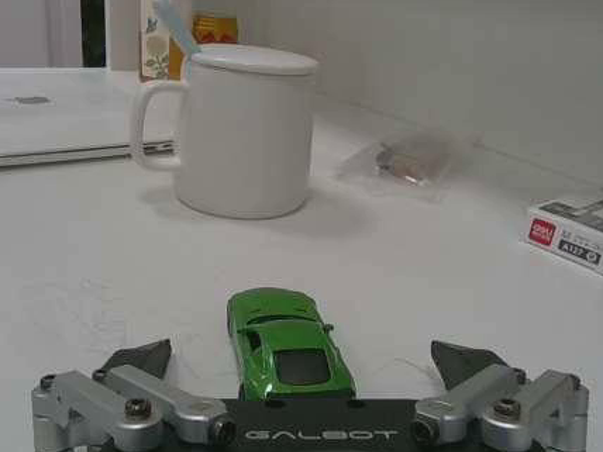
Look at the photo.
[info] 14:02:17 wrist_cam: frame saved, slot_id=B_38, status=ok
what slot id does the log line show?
the slot id in the log is B_38.
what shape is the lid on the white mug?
round and flat
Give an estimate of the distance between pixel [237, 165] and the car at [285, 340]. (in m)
0.161 m
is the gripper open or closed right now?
the gripper is open, with its two fingers spread apart.
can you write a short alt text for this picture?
a robot gripper reaches toward a toy car on a white table, with a mug and a laptop behind it.
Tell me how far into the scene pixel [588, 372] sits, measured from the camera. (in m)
0.242 m
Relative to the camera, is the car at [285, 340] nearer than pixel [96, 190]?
Yes
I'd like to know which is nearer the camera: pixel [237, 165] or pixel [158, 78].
Pixel [237, 165]
